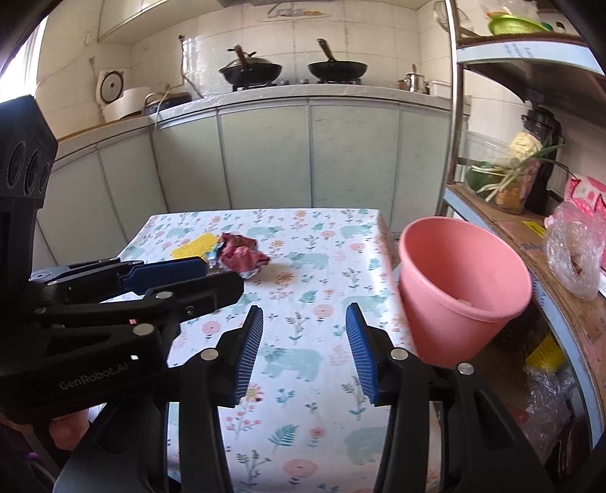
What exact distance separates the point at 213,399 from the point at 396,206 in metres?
1.17

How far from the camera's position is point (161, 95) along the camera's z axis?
33.27 inches

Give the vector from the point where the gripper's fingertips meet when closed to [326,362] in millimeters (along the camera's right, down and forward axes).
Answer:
(21, 73, 79)

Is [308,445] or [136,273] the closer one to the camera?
[136,273]

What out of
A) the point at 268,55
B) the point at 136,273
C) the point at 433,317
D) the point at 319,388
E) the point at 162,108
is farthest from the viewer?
the point at 268,55

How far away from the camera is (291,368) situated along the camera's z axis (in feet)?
0.67

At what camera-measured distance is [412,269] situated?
0.26 metres

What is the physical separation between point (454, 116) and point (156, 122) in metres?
1.18

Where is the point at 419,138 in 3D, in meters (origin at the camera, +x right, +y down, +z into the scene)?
(0.528, -0.506, 0.881)

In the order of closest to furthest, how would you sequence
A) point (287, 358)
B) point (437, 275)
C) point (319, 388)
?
point (319, 388)
point (287, 358)
point (437, 275)

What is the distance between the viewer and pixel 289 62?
1.12 metres

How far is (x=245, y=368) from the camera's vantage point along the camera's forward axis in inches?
3.21

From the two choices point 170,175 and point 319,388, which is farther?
point 170,175

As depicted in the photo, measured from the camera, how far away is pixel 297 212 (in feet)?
1.48

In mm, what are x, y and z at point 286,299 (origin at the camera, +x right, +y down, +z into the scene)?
(-22, 61, 285)

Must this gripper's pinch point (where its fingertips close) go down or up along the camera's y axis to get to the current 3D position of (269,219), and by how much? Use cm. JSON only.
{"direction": "up", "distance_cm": 9.6}

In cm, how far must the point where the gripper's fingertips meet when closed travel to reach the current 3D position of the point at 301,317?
13.7

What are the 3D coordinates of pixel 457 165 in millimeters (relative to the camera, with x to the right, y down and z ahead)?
(434, -238, 525)

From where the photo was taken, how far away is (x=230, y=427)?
0.15 meters

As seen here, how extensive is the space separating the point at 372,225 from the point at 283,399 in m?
0.32

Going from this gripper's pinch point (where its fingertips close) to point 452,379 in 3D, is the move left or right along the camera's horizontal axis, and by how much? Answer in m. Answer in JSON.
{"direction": "right", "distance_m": 0.053}

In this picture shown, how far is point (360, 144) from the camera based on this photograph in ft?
3.02

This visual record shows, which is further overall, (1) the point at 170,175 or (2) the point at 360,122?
(1) the point at 170,175

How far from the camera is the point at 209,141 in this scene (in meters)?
0.91

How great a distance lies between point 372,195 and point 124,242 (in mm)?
1141

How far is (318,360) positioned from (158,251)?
0.35 meters

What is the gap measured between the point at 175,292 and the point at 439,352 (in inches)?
12.93
